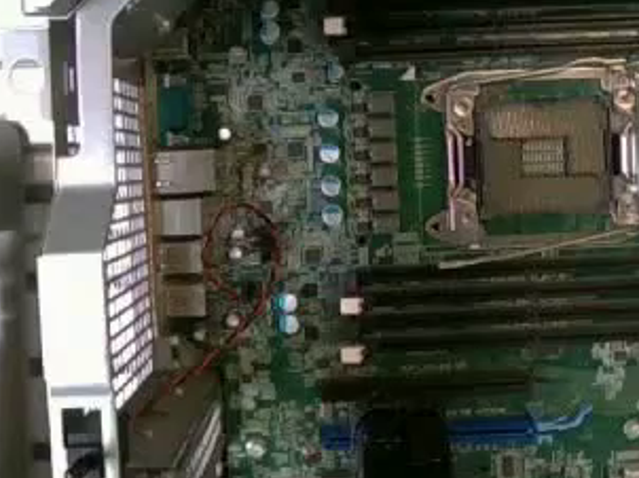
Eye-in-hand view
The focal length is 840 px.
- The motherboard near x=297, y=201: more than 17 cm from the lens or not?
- yes
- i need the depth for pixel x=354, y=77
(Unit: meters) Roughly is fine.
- 0.35 m
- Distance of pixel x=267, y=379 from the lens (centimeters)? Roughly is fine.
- 37 cm
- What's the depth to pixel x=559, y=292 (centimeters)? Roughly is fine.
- 36 cm
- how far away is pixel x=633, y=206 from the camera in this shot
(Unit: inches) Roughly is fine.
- 14 in
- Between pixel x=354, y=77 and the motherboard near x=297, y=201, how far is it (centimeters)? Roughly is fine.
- 6 cm
